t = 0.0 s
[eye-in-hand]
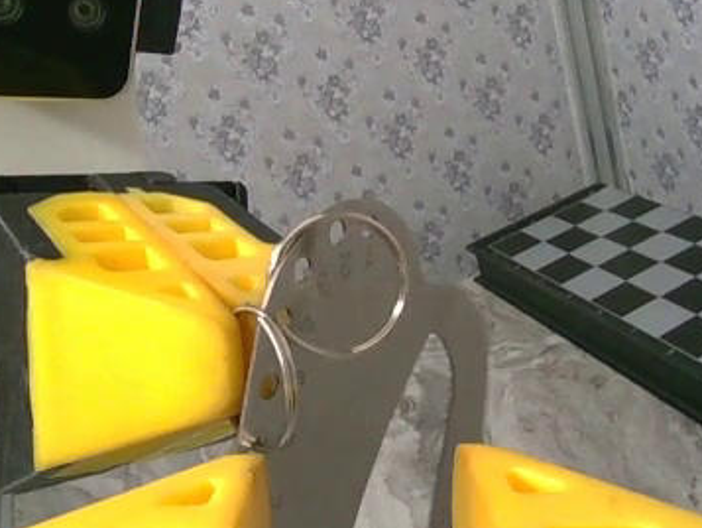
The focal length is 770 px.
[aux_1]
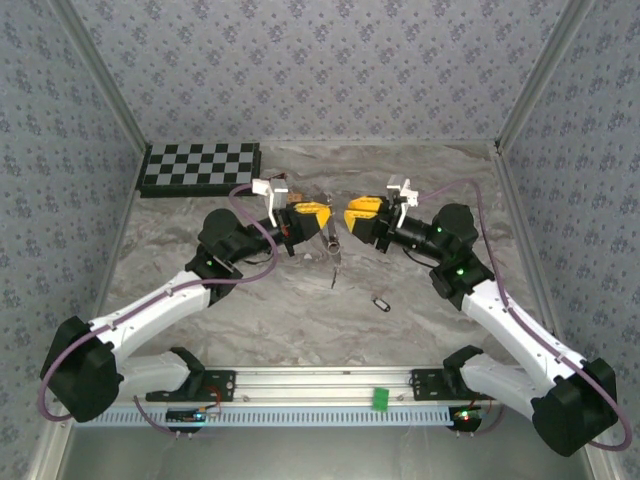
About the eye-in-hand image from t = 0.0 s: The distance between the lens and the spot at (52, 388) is 12.5 cm.
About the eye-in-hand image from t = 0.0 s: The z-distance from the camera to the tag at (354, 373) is 12.1 cm.
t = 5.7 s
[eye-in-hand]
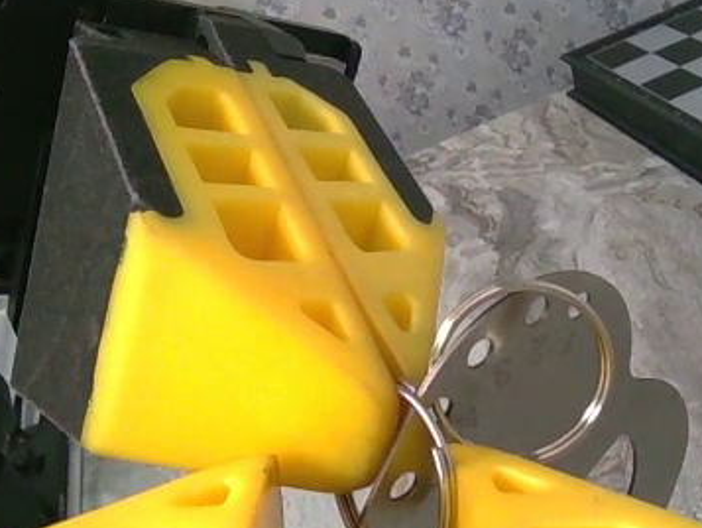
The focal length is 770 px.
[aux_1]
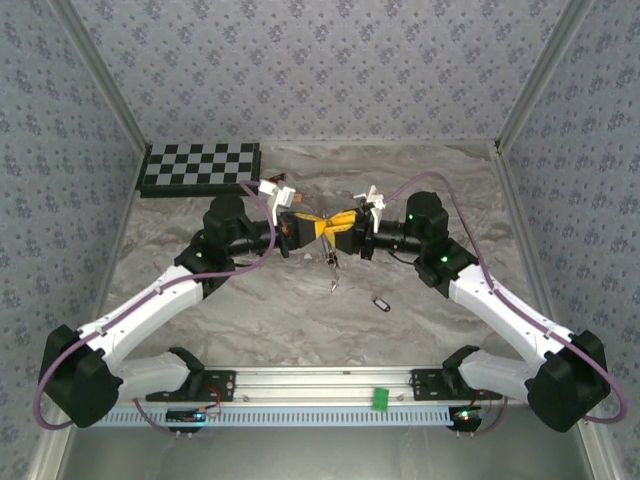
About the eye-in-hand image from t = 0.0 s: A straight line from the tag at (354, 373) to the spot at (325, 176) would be 69.5 cm long.
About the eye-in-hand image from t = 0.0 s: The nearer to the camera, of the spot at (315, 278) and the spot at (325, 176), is the spot at (315, 278).
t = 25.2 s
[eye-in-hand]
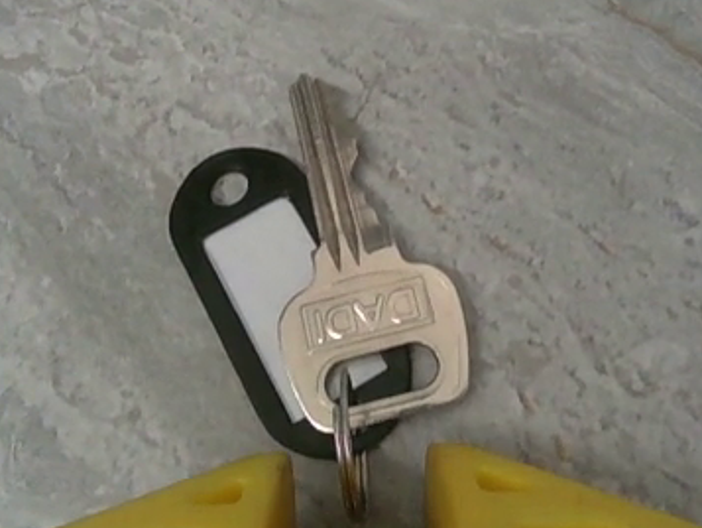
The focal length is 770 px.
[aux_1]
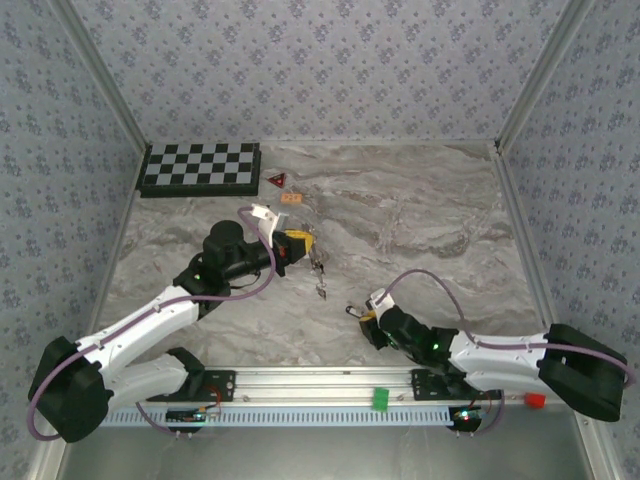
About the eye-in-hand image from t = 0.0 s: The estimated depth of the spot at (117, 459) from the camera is 13.1 cm.
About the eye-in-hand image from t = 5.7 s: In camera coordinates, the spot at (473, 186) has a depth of 66.9 cm.
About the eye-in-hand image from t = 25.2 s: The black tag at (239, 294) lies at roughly 11.1 cm from the camera.
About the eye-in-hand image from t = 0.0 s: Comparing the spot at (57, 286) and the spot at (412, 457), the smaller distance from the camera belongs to the spot at (57, 286).
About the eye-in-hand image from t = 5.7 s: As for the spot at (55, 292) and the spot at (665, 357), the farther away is the spot at (665, 357).
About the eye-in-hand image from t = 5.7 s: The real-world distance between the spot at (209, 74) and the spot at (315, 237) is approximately 3.5 cm.
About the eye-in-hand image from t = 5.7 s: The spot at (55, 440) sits 55.1 cm from the camera.
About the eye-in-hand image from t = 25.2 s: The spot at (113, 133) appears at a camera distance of 12.3 cm.
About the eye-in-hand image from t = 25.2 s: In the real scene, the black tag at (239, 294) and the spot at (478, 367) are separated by 3.5 cm, point to point.
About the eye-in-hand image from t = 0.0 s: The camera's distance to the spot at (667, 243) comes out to 70.9 cm.
